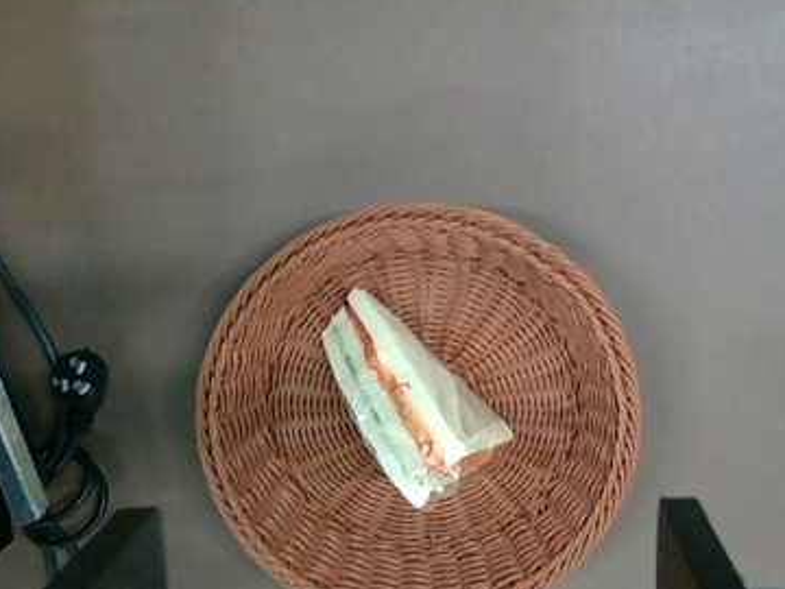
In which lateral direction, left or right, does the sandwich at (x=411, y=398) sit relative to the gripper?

Left

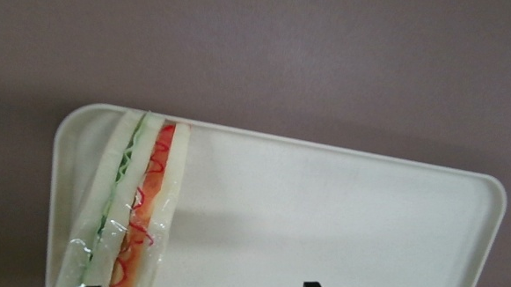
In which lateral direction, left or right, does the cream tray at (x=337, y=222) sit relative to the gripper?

Right

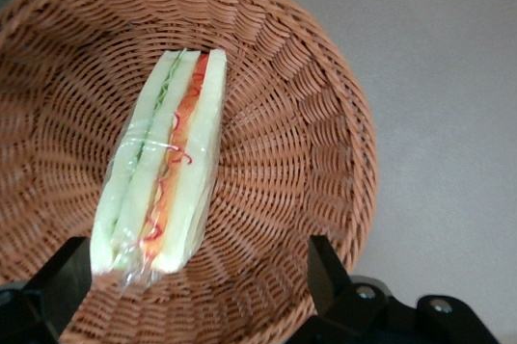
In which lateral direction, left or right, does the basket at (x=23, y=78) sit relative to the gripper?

Left

